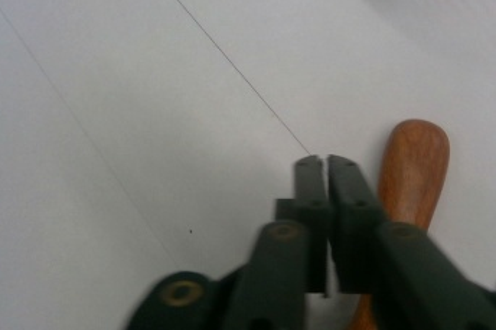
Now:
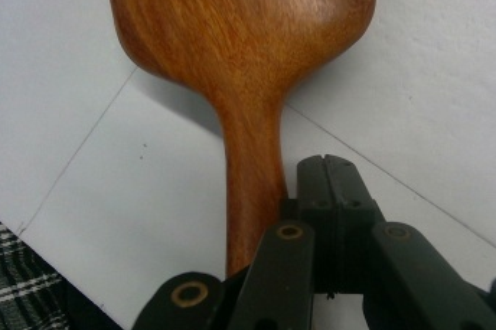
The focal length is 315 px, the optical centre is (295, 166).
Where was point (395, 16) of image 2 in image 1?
out of view
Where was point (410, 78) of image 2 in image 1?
out of view
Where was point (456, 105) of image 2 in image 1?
out of view
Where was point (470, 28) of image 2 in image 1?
out of view
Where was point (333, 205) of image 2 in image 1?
on the gripper
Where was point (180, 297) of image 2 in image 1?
on the gripper
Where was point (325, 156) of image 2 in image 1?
moved
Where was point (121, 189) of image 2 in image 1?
out of view
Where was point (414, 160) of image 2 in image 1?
out of view
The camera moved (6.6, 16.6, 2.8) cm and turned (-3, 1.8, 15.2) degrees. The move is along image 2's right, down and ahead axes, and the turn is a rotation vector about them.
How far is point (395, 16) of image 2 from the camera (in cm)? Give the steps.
Same point in image 1: out of view, so can't triangulate
Depth by eye ≈ 12.1 cm
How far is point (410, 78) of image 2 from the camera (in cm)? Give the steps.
Same point in image 1: out of view, so can't triangulate
Depth by eye ≈ 11.9 cm
